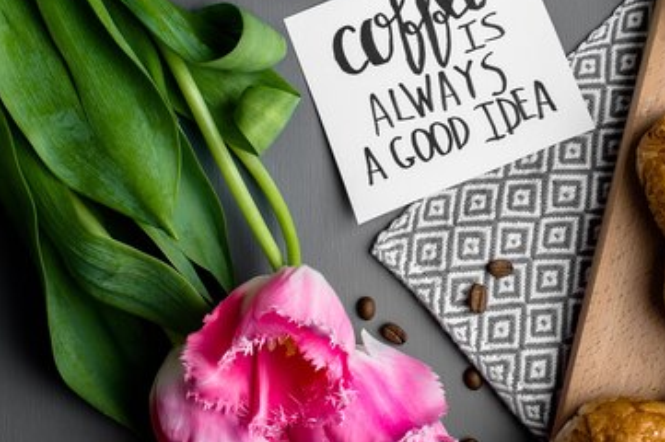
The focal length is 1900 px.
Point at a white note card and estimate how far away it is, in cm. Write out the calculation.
Position in the image: (437, 74)
Endpoints: (323, 122), (551, 26)
Size in the image = √((551 - 323)² + (122 - 26)²) = 247 px
Actual size ≈ 10.2 cm
Distance from the camera = focal length · actual size / size in the image = 1900 · 10.2 / 247 = 78.5 cm
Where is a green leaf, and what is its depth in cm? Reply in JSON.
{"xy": [61, 93], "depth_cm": 72.9}
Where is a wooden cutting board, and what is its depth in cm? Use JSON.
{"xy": [632, 271], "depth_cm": 75.8}
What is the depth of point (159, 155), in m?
0.725
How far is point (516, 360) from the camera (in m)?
0.765
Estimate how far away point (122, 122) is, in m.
0.723
